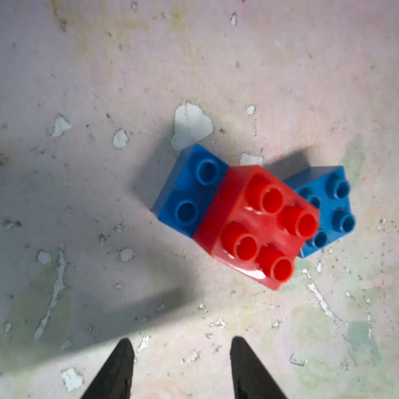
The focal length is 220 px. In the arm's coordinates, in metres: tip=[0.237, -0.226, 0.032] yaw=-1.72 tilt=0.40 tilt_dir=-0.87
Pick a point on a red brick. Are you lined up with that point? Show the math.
Red brick: at (256, 225)
Where the gripper would land: (171, 314)
Gap right in the picture ≈ 0.022 m
Gap up in the picture ≈ 0.050 m
Picture right, in the arm's axes = (cos(yaw), sin(yaw)) = (cos(-1.72), sin(-1.72)) = (-0.149, -0.989)
Picture up, in the arm's axes = (-sin(yaw), cos(yaw)) = (0.989, -0.149)
Move = gap right × picture right + gap up × picture up = 0.022 × (-0.149, -0.989) + 0.050 × (0.989, -0.149) = (0.046, -0.029) m
Goal = tip + move = (0.237, -0.226) + (0.046, -0.029) = (0.283, -0.255) m
Length of the move = √(0.046² + (-0.029)²) = 0.054 m
Lined up (within 0.02 m)? 0.054 ≥ 0.02, so no
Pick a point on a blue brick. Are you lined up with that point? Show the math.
Blue brick: at (190, 193)
Where the gripper would land: (171, 314)
Gap right in the picture ≈ 0.004 m
Gap up in the picture ≈ 0.058 m
Picture right, in the arm's axes = (cos(yaw), sin(yaw)) = (cos(-1.72), sin(-1.72)) = (-0.149, -0.989)
Picture up, in the arm's axes = (-sin(yaw), cos(yaw)) = (0.989, -0.149)
Move = gap right × picture right + gap up × picture up = 0.004 × (-0.149, -0.989) + 0.058 × (0.989, -0.149) = (0.057, -0.013) m
Goal = tip + move = (0.237, -0.226) + (0.057, -0.013) = (0.294, -0.239) m
Length of the move = √(0.057² + (-0.013)²) = 0.058 m
Lined up (within 0.02 m)? 0.058 ≥ 0.02, so no
